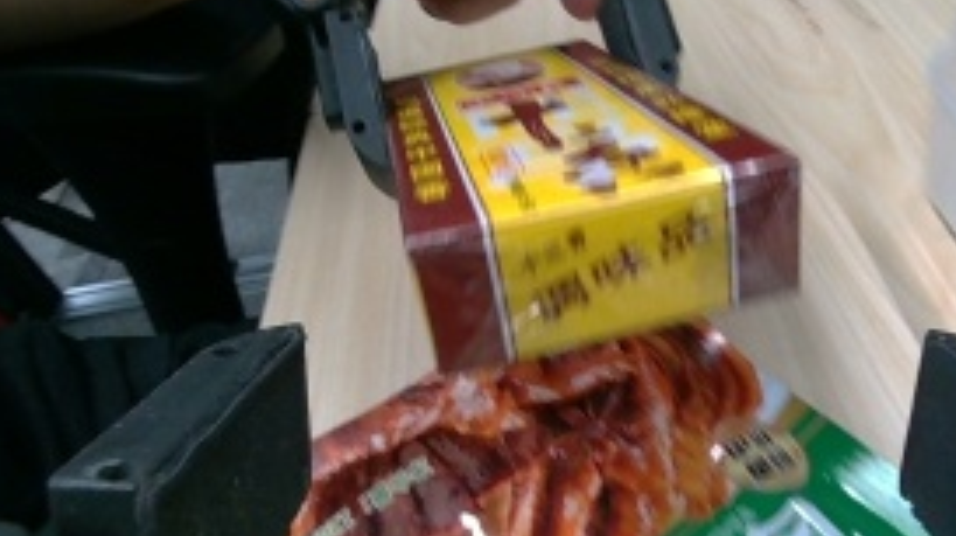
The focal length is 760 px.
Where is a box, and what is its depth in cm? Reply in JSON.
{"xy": [600, 204], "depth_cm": 10.8}
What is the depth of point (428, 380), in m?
0.252
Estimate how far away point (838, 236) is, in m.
0.275
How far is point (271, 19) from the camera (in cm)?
41.8
